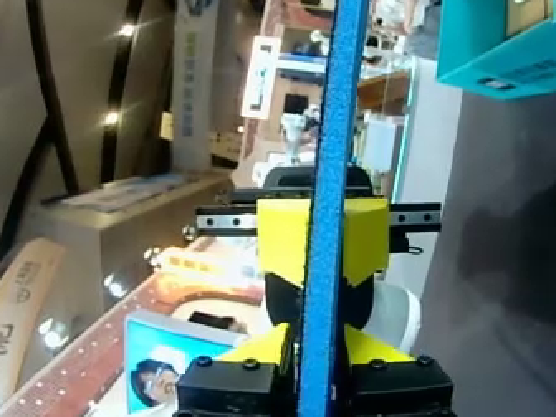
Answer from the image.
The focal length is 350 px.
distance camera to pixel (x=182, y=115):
657.9 cm.
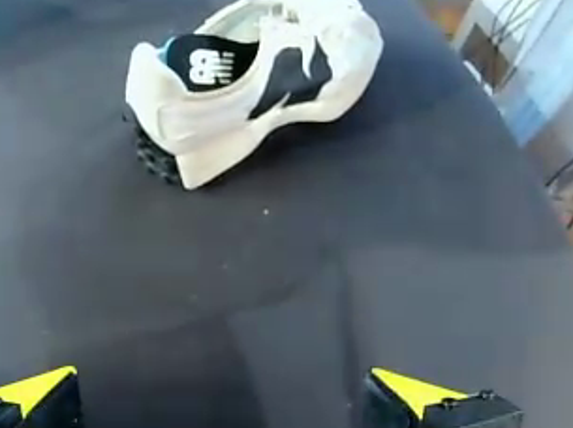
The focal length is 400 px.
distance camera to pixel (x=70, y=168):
32.8 cm.
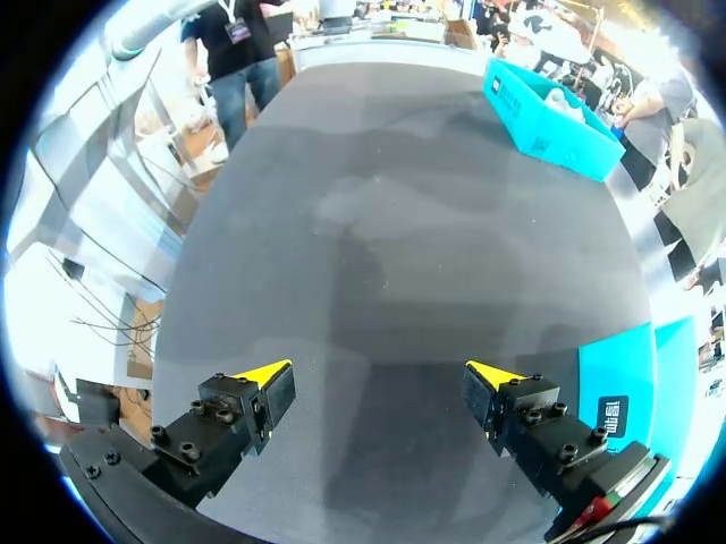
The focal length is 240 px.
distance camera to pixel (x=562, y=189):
37.1 cm.
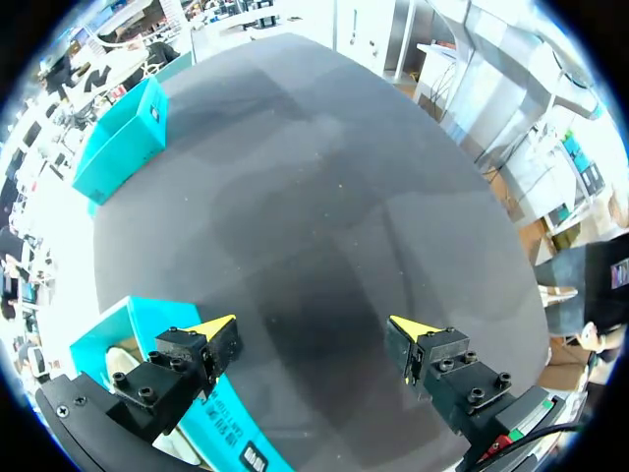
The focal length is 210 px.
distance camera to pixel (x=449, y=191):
33.5 cm.
